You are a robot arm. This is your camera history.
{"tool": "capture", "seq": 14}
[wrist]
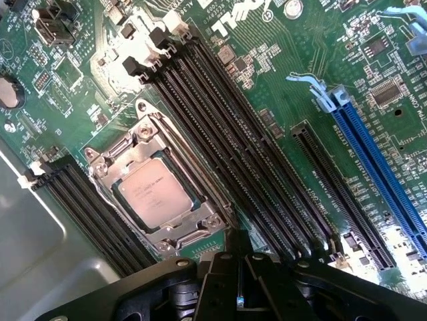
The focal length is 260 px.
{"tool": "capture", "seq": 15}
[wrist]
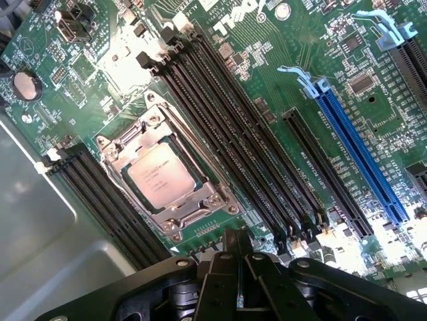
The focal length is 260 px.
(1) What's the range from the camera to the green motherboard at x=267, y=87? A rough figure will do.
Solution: 6 inches
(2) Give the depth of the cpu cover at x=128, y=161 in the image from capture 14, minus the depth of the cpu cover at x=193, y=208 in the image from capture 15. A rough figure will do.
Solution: -1 inch
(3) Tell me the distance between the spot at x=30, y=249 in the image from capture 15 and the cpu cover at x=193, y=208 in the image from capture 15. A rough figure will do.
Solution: 5 inches
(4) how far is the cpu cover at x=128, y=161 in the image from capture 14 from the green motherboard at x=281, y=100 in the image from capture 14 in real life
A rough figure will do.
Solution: 4 inches
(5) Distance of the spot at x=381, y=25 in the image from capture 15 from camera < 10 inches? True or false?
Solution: true
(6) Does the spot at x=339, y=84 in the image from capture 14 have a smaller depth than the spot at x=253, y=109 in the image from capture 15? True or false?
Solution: true
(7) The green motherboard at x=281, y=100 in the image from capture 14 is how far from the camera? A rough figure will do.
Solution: 5 inches
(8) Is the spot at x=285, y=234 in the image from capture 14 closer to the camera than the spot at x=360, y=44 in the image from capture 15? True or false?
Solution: false
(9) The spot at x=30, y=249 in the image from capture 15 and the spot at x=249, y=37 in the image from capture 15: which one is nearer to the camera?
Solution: the spot at x=249, y=37 in the image from capture 15
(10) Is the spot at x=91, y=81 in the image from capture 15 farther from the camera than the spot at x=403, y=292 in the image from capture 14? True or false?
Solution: true
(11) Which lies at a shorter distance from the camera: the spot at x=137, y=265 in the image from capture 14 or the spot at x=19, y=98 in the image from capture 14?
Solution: the spot at x=19, y=98 in the image from capture 14
